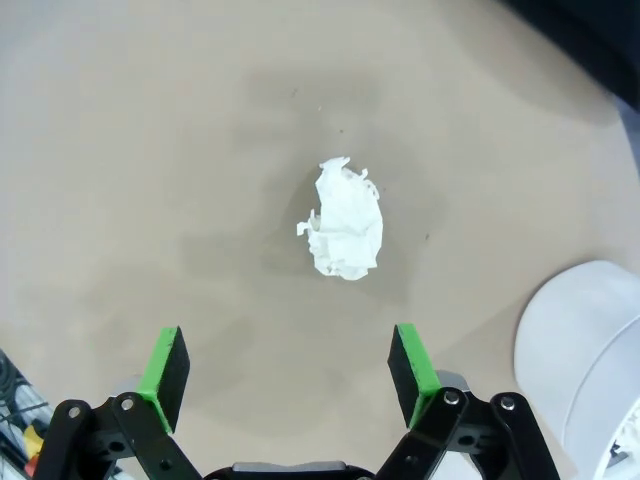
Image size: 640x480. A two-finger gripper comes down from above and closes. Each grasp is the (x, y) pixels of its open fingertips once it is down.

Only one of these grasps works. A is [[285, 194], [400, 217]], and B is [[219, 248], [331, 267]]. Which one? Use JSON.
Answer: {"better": "A", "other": "finger_hits_object"}

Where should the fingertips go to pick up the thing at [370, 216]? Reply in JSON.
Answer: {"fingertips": [[281, 209], [391, 222]]}

